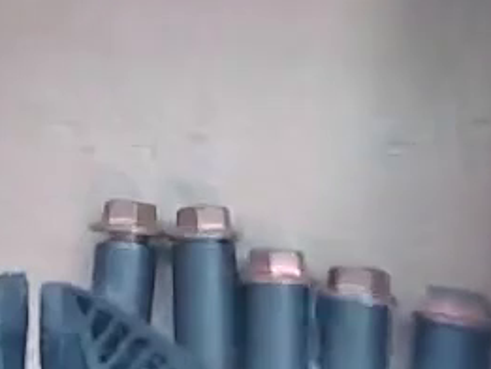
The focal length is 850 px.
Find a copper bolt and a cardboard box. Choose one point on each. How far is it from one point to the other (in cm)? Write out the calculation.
Copper bolt: at (125, 219), depth ≈ 24.9 cm
Cardboard box: at (360, 42), depth ≈ 25.4 cm
Offset across the image ≈ 8.8 cm
Depth offset = 25.4 - 24.9 = 0.5 cm
Straight-line distance = √(offset across the image² + depth offset²) = √(8.8² + 0.5²) = 8.8 cm
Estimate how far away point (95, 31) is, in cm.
27.8
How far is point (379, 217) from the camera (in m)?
0.244
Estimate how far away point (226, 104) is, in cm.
26.3
